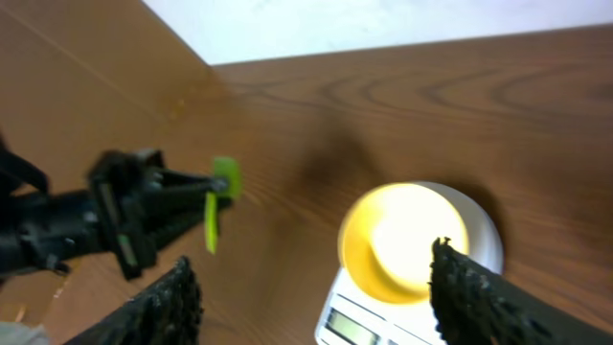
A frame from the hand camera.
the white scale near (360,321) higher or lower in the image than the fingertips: Lower
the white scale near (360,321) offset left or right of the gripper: Right by 61 millimetres
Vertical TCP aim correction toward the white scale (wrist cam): Down
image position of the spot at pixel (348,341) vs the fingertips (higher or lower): Lower
